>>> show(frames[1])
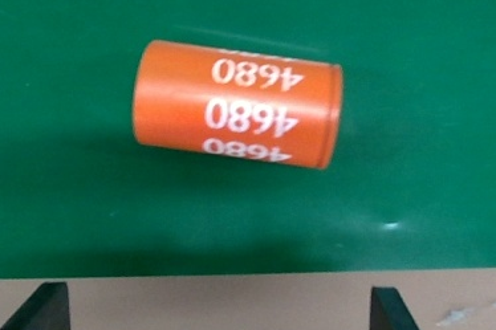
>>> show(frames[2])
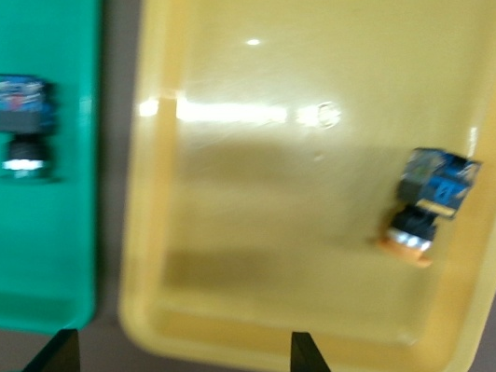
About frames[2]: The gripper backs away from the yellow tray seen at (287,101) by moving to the left.
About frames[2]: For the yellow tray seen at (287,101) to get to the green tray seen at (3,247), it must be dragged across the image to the left.
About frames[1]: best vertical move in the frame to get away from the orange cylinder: down
